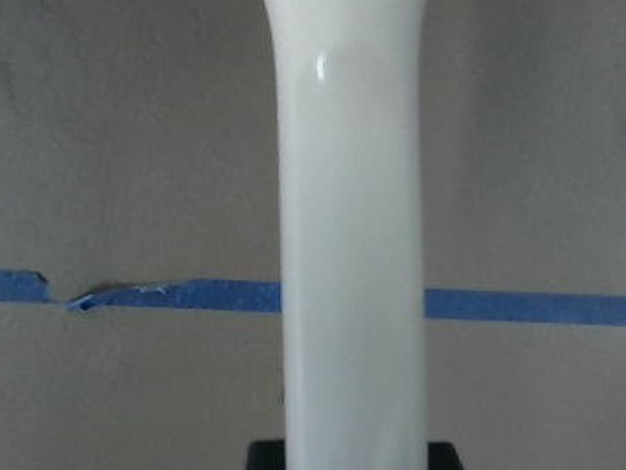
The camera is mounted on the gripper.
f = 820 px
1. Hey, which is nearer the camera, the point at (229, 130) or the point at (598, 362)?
the point at (229, 130)
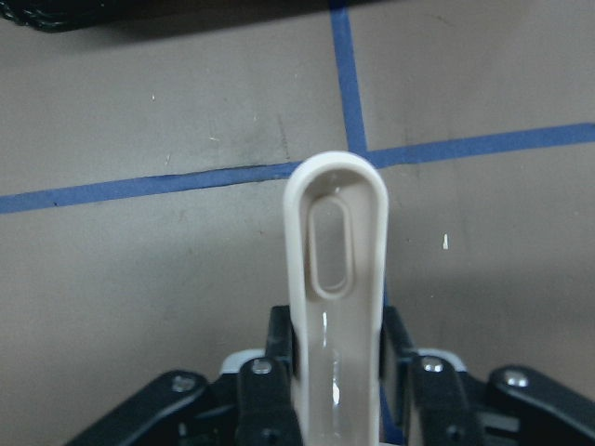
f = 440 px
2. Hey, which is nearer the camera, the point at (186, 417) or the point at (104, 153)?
the point at (186, 417)
